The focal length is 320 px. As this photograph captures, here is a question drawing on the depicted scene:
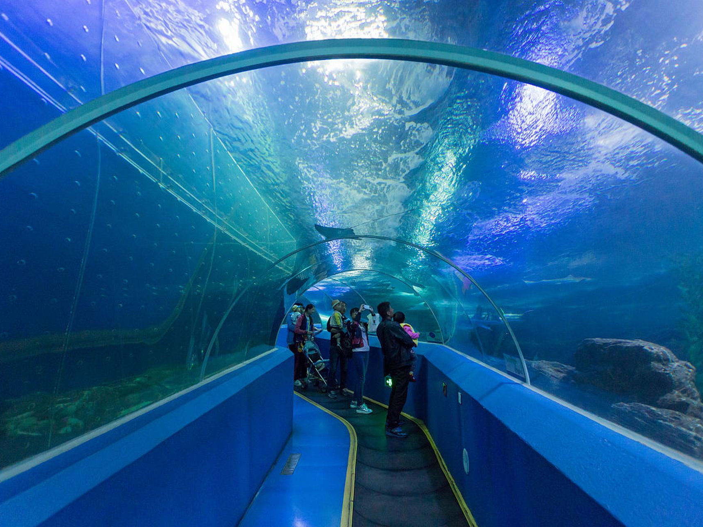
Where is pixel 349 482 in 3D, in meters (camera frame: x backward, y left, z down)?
(-4.01, 0.01, 2.75)

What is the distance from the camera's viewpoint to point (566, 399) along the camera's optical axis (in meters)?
3.01

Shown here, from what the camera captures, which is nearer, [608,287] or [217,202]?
[217,202]

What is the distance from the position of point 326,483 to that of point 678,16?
16.9ft

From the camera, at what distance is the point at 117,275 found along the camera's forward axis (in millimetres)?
2154

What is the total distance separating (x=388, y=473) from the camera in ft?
14.1

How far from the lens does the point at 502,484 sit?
2523 mm

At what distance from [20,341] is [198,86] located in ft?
6.47

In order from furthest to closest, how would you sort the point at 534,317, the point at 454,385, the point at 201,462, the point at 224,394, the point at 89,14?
the point at 534,317 → the point at 454,385 → the point at 224,394 → the point at 201,462 → the point at 89,14

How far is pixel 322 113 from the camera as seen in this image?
2.79m

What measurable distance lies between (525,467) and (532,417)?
48cm

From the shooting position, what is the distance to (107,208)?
197cm

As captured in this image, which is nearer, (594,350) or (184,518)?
(184,518)

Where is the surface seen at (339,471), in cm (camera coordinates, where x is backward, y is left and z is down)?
(-428, 15, 279)

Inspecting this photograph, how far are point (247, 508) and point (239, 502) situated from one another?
338 mm

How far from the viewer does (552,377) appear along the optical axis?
13.1 ft

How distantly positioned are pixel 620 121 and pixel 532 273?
10.2ft

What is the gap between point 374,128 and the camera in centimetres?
295

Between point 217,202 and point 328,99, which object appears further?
point 217,202

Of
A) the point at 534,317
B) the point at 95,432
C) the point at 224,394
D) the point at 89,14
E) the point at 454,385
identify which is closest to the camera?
the point at 89,14

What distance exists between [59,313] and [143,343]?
86 cm

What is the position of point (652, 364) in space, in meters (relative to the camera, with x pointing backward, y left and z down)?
(-3.29, -3.24, 1.08)

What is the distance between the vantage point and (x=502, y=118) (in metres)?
2.56
